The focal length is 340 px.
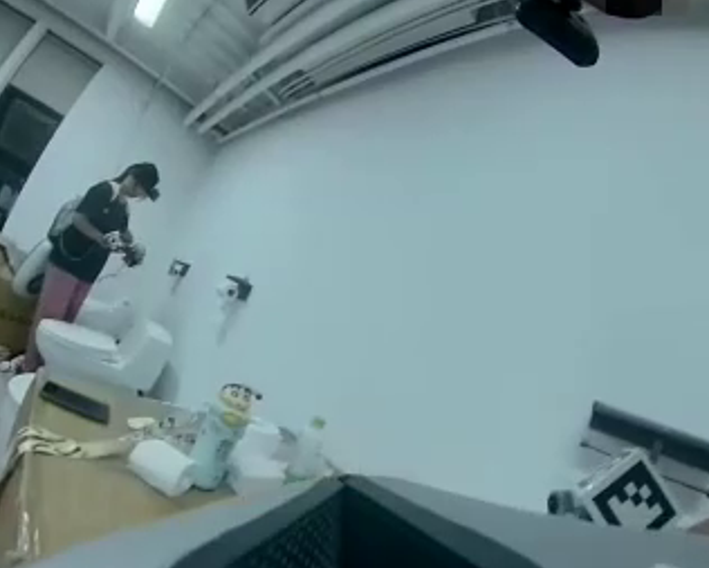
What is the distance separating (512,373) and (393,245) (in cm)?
62.1

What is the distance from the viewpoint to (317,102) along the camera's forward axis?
2.276 m

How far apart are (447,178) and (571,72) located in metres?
0.641

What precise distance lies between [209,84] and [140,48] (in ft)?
2.617

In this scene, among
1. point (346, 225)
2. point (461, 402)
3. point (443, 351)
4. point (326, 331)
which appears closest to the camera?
point (461, 402)

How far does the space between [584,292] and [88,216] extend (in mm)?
2180

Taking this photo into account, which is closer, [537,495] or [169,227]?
[537,495]

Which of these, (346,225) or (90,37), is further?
(90,37)

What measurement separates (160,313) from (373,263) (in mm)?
2049

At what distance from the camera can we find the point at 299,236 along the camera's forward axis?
1639 millimetres

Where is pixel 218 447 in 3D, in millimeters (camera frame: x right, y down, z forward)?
(-248, 298, 547)

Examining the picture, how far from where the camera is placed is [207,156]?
334.9 centimetres

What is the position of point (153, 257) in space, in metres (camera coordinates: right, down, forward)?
(-1.930, -0.288, 2.971)

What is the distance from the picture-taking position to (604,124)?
2.965 feet

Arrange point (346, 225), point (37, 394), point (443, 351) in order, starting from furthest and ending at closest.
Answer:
point (346, 225) → point (443, 351) → point (37, 394)

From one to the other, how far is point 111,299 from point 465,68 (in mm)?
3090

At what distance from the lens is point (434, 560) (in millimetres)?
64

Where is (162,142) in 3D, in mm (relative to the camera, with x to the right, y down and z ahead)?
(-1910, -1465, 3034)

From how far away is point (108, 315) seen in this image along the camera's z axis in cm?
229.5

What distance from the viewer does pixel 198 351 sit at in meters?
1.803

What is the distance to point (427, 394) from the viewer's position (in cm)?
90.1

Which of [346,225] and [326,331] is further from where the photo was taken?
[346,225]

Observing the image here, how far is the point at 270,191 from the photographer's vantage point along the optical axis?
2.084 metres
